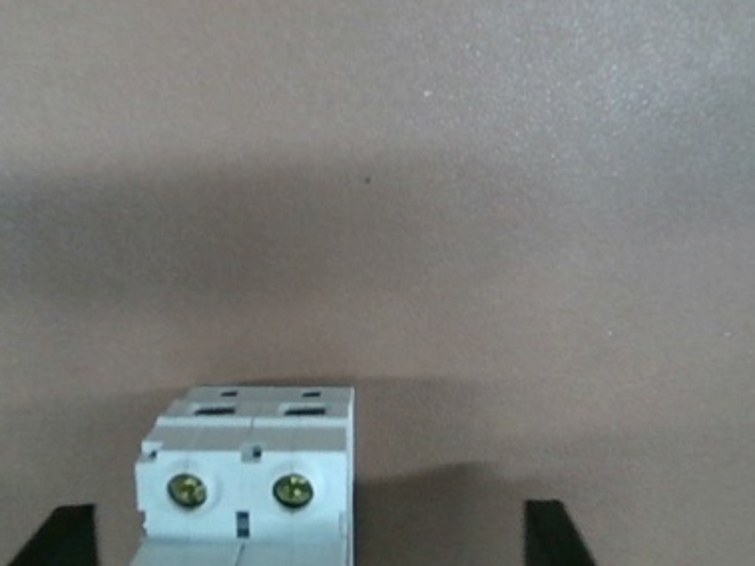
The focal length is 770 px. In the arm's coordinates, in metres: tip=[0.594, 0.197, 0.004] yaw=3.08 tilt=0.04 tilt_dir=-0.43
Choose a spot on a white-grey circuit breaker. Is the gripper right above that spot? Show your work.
White-grey circuit breaker: at (242, 557)
Where the gripper would land: (310, 521)
Offset right in the picture ≈ -0.007 m
Offset up in the picture ≈ 0.013 m (measured parallel to the ground, though from here the point appears below the landing spot)
Picture right, in the arm's axes = (cos(yaw), sin(yaw)) = (cos(3.08), sin(3.08)) = (-0.998, 0.062)
Picture up, in the arm's axes = (-sin(yaw), cos(yaw)) = (-0.062, -0.998)
Move = offset right × picture right + offset up × picture up = -0.007 × (-0.998, 0.062) + 0.013 × (-0.062, -0.998) = (0.006, -0.013) m
Target = tip + move = (0.594, 0.197) + (0.006, -0.013) = (0.600, 0.184) m
Length of the move = √(0.006² + (-0.013)²) = 0.014 m
Lined up (within 0.02 m)? 0.014 < 0.02, so yes
